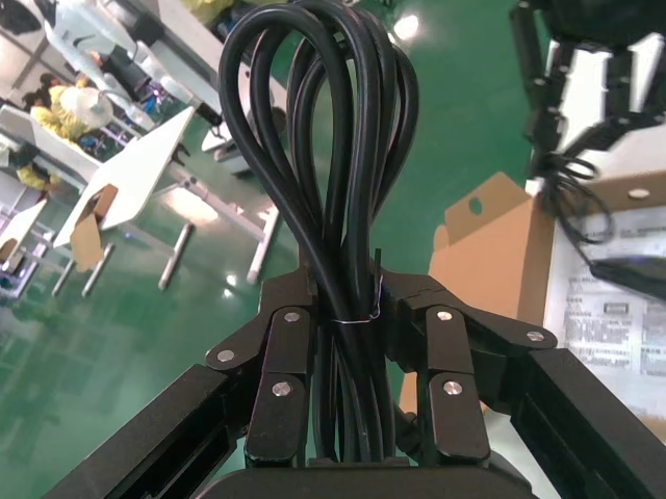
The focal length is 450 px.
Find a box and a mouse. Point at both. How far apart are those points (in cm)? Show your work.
Box: at (498, 224), depth ≈ 52.5 cm
Mouse: at (661, 278), depth ≈ 39.9 cm
Offset across the image ≈ 10.8 cm
Depth offset = 52.5 − 39.9 = 12.6 cm
Straight-line distance = √(offset across the image² + depth offset²) = √(10.8² + 12.6²) = 16.6 cm
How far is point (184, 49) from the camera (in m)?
2.263
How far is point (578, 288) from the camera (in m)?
0.457
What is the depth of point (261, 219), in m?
2.373
